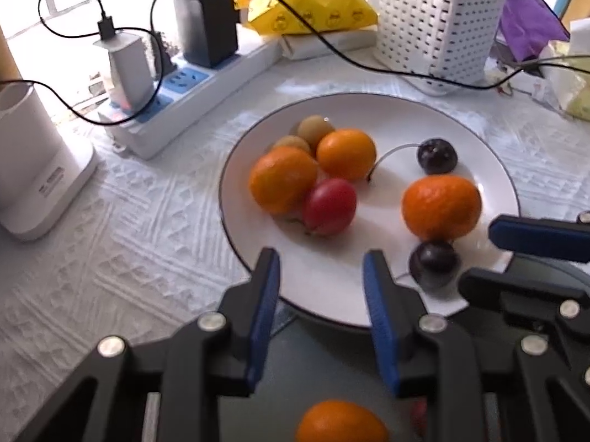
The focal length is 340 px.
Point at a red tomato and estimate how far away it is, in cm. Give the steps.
Position in the image: (331, 204)
Endpoints: (329, 178), (329, 235)
Size in pixels = 235 − 178 = 57 px
Physical size ≈ 3.1 cm
Depth = focal length × physical size / size in pixels = 340 × 3.1 / 57 = 18.5 cm
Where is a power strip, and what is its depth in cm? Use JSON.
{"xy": [193, 89], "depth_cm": 25.3}
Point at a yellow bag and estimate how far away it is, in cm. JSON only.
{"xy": [331, 5], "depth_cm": 30.8}
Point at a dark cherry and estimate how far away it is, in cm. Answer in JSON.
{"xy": [435, 154], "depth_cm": 21.0}
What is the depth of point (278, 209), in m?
0.19
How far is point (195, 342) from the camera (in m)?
0.07
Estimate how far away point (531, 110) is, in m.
0.30
